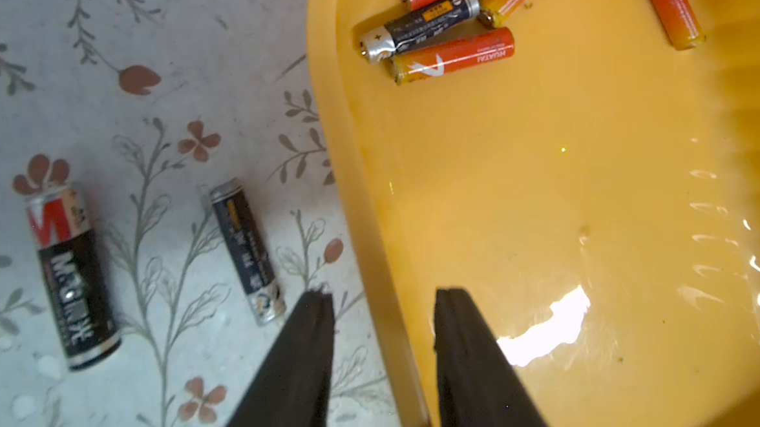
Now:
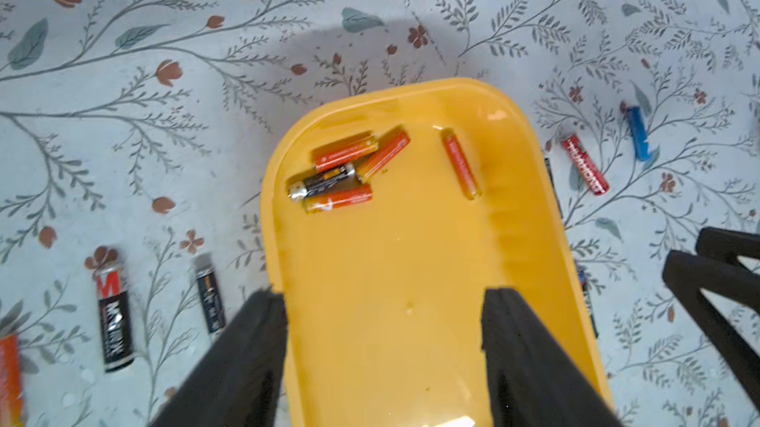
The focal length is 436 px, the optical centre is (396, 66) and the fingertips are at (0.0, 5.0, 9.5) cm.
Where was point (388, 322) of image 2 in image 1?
[551, 255]
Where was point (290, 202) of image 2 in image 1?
[366, 64]
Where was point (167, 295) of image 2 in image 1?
[168, 232]
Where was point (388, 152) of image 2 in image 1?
out of view
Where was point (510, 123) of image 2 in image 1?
out of view
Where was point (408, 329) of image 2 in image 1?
[585, 265]
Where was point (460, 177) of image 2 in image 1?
[662, 11]
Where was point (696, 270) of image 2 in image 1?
out of view
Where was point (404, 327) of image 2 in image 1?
[578, 263]
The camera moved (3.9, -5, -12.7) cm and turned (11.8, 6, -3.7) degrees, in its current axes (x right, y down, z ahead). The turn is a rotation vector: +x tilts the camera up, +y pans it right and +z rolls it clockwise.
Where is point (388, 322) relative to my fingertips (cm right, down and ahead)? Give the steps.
Same point in image 1: (551, 255)
Lens distortion: small
Without the rotation = (551, 255) rotated by (-11.8, -6, 3.7) degrees = (500, 375)
Disparity in x = 500 - 388 = 112 px
Pixels from centre = 500 - 396 = 104 px
Depth = (focal length * move right - pixels from centre * move ahead) / disparity = (436 * 3.9 - 104 * (-12.7)) / 112 = (1700.4 - (-1320.8)) / 112 = 3021.2 / 112 = 27.0 cm
Right of the camera ≈ -0.5 cm
Down from the camera ≈ 14.9 cm
From the fingertips = (right, down, depth) - fingertips = (-0.5, 14.9, 27.0) - (0.0, 5.0, 9.5) = (-0.5, 9.9, 17.5) cm
Between the fingers? no
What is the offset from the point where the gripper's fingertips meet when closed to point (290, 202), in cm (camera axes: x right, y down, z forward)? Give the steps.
Same point in image 1: (366, 64)
Lens distortion: small, but non-square pixels can throw off triangulation
Depth ≈ 26.5 cm
Right of the camera ≈ -6.4 cm
Down from the camera ≈ 7.8 cm
From the fingertips = (right, down, depth) - fingertips = (-6.4, 7.8, 26.5) - (0.0, 5.0, 9.5) = (-6.4, 2.8, 17.0) cm
Between the fingers? no
